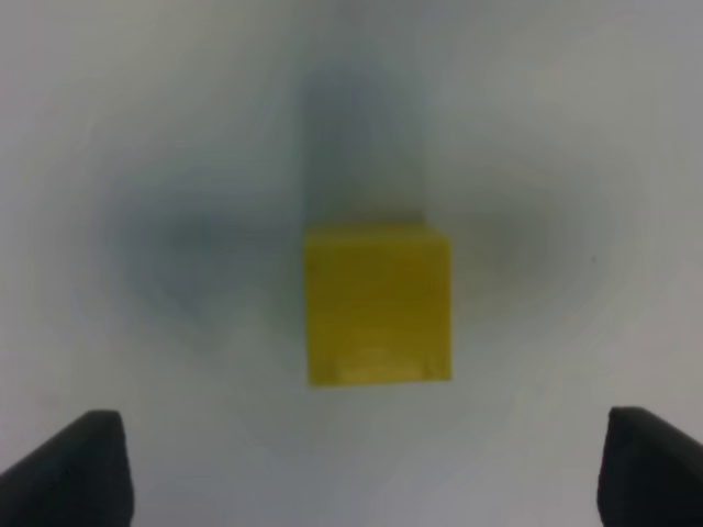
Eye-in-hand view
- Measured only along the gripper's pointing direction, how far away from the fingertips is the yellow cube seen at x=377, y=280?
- 59 mm
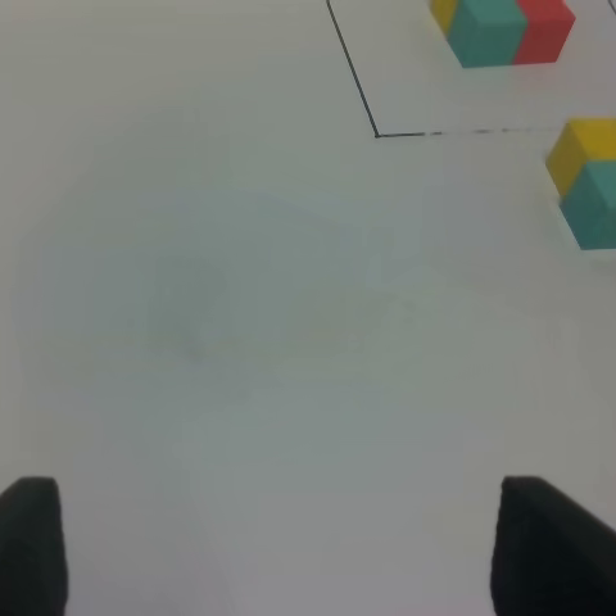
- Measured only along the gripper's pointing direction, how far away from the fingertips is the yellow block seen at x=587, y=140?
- 389 mm
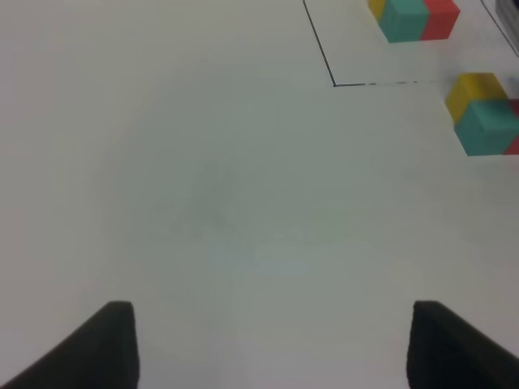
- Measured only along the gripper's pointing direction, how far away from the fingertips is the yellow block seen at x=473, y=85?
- 391 mm
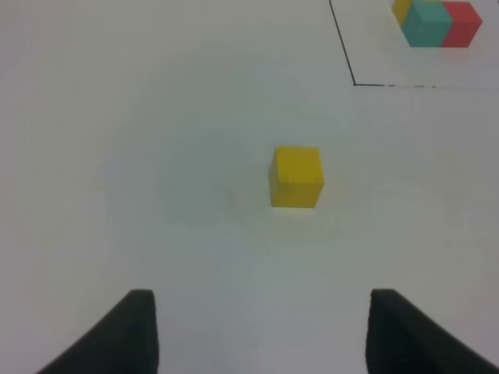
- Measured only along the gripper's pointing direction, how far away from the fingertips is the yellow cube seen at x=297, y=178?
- 259 mm
